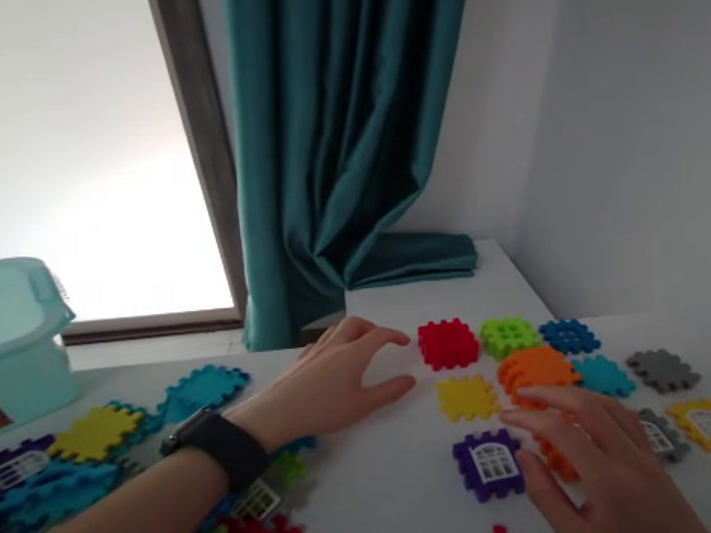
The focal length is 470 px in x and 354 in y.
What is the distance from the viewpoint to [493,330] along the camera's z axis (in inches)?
20.15

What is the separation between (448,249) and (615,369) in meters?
0.621

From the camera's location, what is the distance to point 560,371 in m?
0.435

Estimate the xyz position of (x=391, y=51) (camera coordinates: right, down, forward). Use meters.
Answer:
(0.052, -0.433, 0.651)

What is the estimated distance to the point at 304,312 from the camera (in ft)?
3.873

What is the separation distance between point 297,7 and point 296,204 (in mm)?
460

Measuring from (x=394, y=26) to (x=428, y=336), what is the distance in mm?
580

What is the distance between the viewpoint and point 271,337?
3.974ft

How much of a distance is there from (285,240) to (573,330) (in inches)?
25.43

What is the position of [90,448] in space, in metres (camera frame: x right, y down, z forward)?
(-0.201, 0.180, 0.441)

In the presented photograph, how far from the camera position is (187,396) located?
0.480 metres

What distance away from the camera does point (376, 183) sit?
1.044 metres

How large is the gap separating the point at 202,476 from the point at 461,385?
247 millimetres

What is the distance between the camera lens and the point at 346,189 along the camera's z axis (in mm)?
875

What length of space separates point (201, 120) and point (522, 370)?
0.840 m

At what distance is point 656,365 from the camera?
47.2cm

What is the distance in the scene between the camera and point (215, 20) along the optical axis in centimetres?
75.7

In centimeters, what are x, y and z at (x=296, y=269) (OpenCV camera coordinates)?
(-12.6, 0.5, 108.8)
